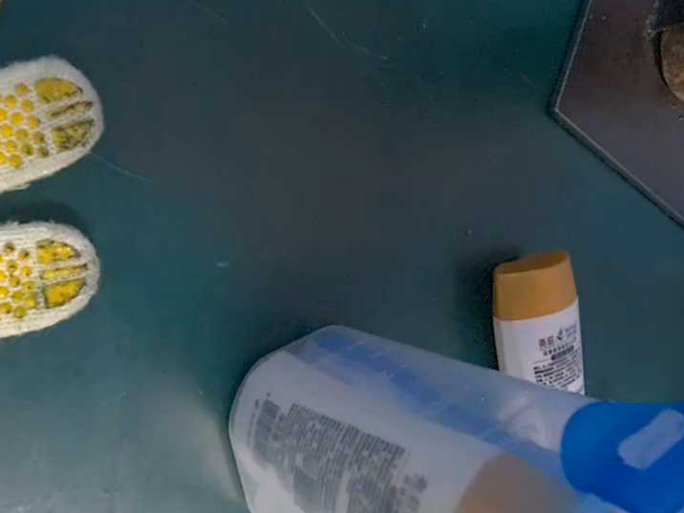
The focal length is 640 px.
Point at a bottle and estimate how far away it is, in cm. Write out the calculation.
Location: (535, 287)
Edges: (494, 328), (579, 321)
Apparent size = sqrt((579 - 494)^2 + (328 - 321)^2) = 85 px
Physical size: about 3.7 cm
Distance = focal length * physical size / apparent size = 640 * 3.7 / 85 = 27.9 cm
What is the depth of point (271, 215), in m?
0.221
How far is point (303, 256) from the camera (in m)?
0.228
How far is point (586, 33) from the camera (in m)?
0.287
